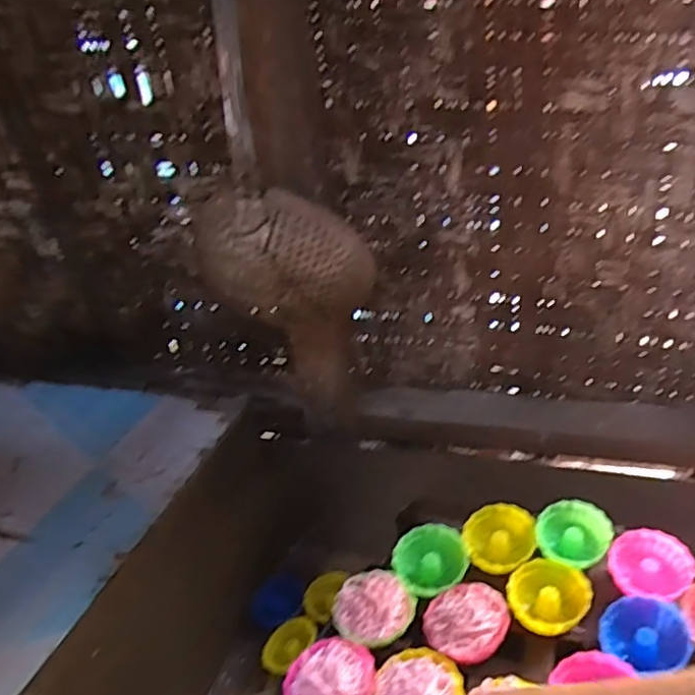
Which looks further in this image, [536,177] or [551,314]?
[551,314]

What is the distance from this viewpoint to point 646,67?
59.7 cm

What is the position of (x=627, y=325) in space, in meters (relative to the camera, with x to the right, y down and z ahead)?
(0.353, -0.028, 0.744)

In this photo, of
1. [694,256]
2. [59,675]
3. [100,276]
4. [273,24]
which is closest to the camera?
[59,675]

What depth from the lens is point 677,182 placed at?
2.099 feet

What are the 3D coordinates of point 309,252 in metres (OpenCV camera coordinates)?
(-0.032, -0.090, 0.604)

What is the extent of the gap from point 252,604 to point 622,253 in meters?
0.592

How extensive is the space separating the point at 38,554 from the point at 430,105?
0.583 m

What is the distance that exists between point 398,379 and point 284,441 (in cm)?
21.8

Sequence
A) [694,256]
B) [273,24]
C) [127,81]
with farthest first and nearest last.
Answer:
[127,81]
[694,256]
[273,24]

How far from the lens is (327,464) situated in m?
0.859

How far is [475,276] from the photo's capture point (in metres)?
0.798

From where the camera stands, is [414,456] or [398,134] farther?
[414,456]

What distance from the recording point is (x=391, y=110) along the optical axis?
2.334ft

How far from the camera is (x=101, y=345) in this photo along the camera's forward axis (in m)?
1.065

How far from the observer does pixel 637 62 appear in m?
0.598

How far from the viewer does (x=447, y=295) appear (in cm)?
82.7

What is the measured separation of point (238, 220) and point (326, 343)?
177 millimetres

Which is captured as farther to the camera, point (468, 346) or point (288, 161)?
point (468, 346)

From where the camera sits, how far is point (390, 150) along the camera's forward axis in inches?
29.22

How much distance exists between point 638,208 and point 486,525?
398 mm

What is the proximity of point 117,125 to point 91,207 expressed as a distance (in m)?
0.127

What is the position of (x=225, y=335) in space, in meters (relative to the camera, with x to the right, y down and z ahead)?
(-0.178, -0.018, 0.978)
